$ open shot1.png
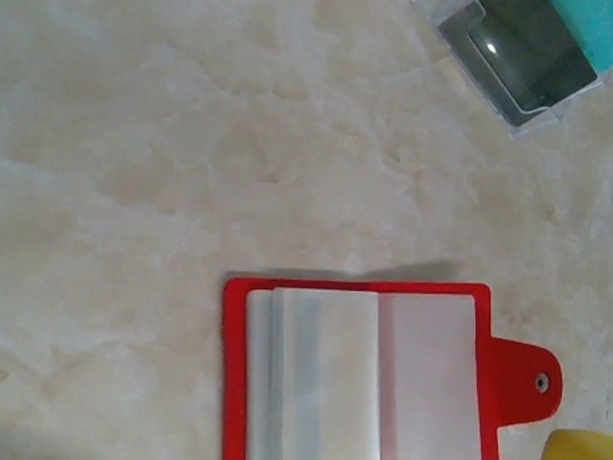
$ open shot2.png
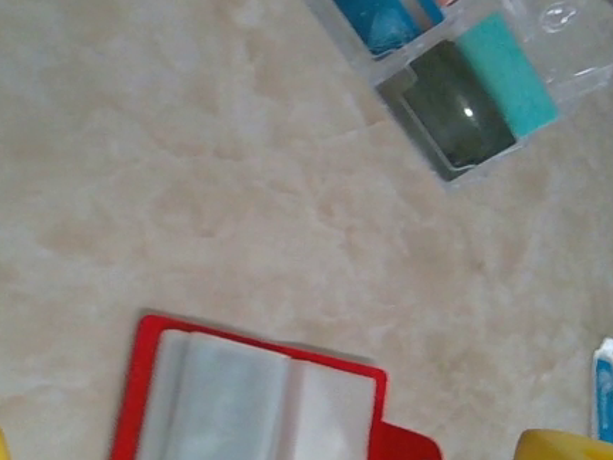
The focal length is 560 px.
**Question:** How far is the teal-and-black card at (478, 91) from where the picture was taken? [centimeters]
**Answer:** 37.6

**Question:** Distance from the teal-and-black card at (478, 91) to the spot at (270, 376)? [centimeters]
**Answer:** 23.0

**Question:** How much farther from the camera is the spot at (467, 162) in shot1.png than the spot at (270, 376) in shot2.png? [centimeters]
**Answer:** 8.1

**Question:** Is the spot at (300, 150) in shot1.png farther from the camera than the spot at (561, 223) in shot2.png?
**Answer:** Nope.

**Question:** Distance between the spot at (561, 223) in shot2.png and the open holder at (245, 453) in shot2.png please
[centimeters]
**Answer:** 38.3

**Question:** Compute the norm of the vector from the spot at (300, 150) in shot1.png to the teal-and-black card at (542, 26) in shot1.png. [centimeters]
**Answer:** 17.8

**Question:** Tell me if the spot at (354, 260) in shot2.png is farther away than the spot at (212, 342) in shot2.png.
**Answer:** Yep.

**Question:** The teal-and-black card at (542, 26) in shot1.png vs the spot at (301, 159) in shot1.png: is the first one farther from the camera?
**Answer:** Yep.

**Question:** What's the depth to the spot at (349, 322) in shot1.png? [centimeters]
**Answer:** 26.5

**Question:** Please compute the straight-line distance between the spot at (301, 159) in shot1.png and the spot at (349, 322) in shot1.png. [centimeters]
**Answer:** 8.3

